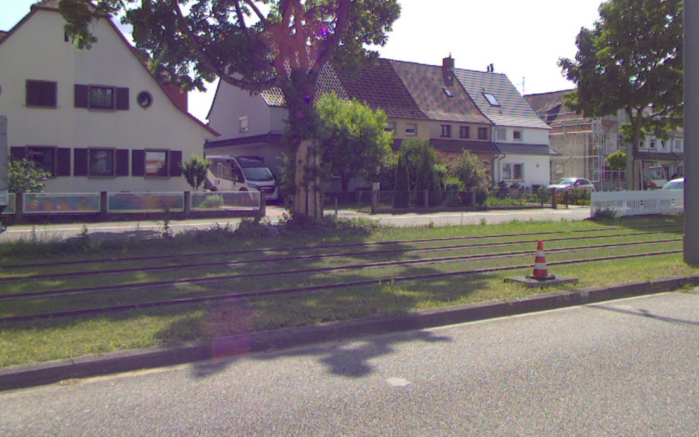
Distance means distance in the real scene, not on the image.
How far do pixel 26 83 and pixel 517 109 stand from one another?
126 ft

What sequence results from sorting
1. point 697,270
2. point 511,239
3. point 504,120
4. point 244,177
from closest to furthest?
point 697,270 → point 511,239 → point 244,177 → point 504,120

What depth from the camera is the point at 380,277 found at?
9310 mm

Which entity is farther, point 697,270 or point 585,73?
point 585,73

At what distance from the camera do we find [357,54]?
773 inches

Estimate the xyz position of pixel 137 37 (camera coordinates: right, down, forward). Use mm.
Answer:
(-5715, -4654, 16011)

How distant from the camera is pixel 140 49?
1746cm

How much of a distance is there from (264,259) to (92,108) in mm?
19243

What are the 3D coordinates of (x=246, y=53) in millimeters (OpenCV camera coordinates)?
(-2912, -4484, 17187)

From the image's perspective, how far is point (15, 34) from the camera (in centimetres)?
2475

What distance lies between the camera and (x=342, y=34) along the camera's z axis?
19.0 m

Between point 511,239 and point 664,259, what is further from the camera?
point 511,239

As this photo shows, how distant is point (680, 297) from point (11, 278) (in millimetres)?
9257

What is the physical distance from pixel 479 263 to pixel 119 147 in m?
21.2

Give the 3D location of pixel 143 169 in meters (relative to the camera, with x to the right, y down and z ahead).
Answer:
(-9.76, -2.23, 28.67)

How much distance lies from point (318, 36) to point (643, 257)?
13.1 m

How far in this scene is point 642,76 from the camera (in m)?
25.8

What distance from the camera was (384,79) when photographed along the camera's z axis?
45.4m

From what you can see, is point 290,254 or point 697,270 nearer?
point 697,270

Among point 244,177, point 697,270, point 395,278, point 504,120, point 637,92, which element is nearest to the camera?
point 395,278

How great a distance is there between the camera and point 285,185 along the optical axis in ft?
58.1

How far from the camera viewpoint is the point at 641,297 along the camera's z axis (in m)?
8.58

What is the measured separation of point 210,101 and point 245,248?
32283 millimetres
